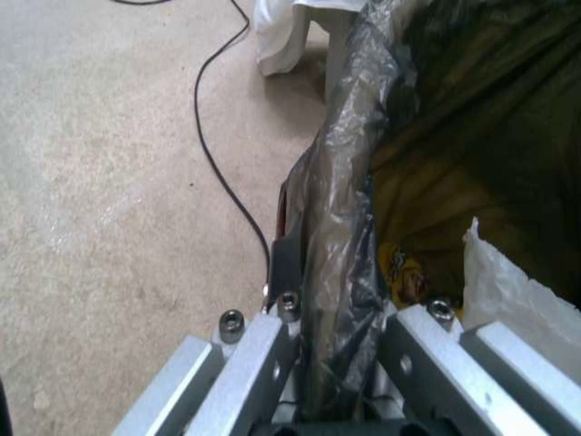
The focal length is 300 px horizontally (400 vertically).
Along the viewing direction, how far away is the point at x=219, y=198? 19.9 inches.
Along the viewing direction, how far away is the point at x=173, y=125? 23.1 inches.
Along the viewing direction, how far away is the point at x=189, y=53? 28.2 inches.
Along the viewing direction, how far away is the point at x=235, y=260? 17.7 inches.
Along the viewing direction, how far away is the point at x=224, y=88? 26.2 inches.
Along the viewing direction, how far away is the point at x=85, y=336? 14.8 inches.
